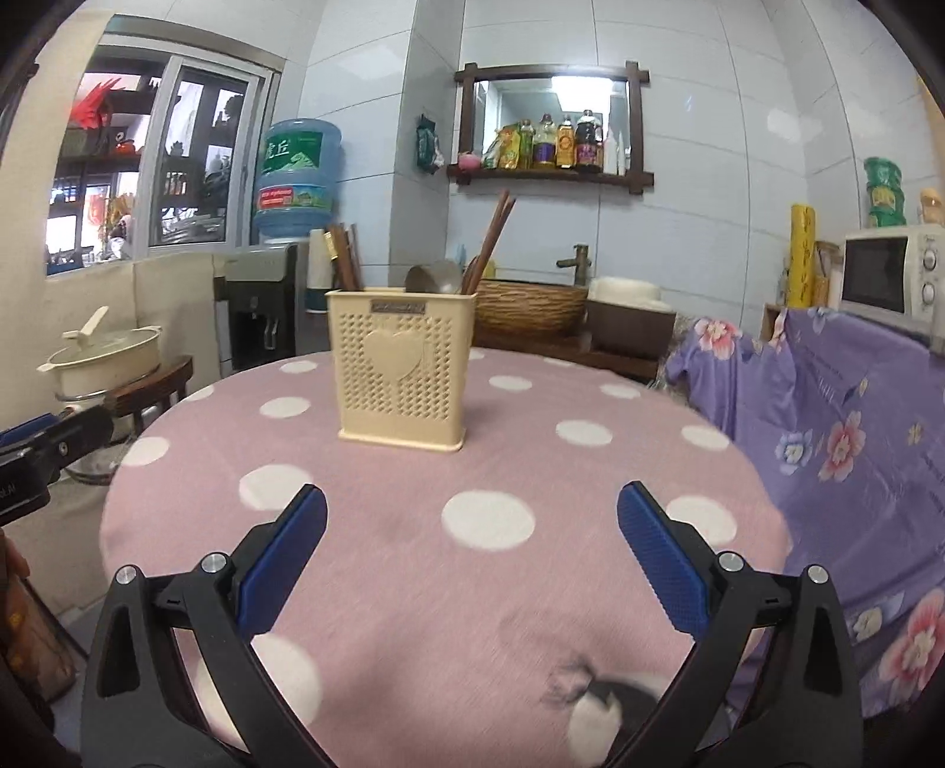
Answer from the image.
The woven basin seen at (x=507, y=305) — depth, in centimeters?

93.4

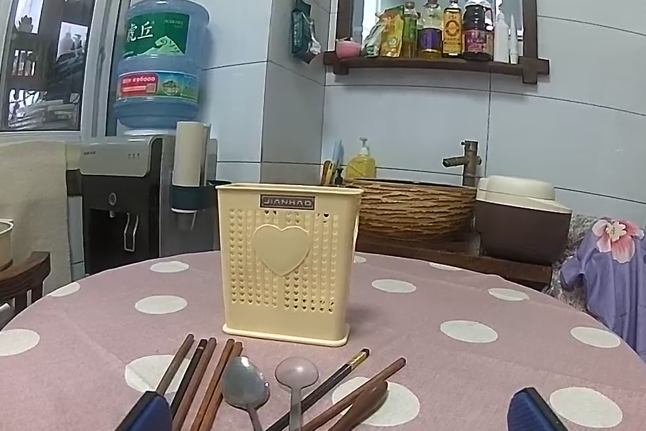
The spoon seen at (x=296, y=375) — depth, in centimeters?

33.8

